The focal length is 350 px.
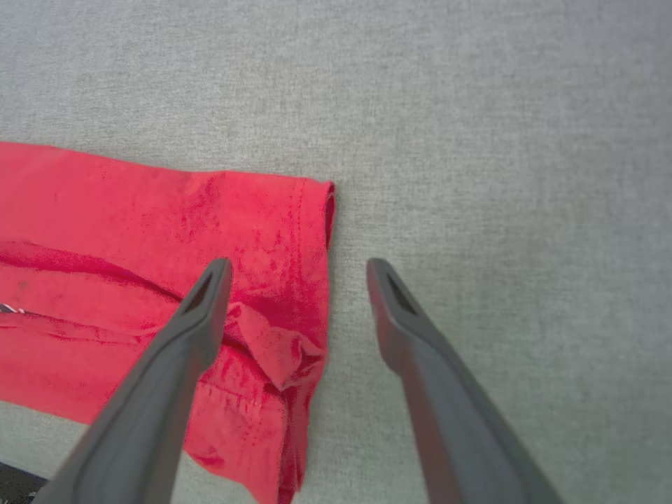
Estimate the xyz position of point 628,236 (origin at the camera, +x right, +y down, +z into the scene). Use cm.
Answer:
(11.5, -0.6, 14.5)

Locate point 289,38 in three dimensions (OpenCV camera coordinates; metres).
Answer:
(-0.024, -0.111, 0.173)

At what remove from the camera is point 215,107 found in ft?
0.563

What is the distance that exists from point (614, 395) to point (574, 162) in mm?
93

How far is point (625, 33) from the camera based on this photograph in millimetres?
157

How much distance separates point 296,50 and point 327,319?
0.444 feet

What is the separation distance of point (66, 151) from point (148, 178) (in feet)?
0.202

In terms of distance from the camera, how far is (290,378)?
146mm

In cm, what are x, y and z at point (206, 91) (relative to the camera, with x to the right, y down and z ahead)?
(-6.9, -8.6, 17.4)

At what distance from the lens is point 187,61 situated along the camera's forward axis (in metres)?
0.179

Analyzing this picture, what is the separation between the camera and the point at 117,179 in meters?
0.165

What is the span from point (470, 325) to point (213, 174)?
13.4 centimetres

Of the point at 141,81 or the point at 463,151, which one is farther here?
the point at 141,81

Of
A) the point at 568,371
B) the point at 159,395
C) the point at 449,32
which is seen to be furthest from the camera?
the point at 449,32

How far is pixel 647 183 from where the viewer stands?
147 mm

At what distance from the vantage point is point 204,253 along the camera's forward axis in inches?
6.18

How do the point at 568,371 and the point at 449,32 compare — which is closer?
the point at 568,371

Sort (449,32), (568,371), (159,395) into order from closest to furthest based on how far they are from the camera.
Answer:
1. (159,395)
2. (568,371)
3. (449,32)

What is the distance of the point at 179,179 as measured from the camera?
0.163 metres

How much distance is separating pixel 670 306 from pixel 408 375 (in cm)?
12.8

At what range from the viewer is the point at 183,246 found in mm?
158

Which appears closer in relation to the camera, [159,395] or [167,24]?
[159,395]

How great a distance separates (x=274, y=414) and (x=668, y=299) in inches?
6.40
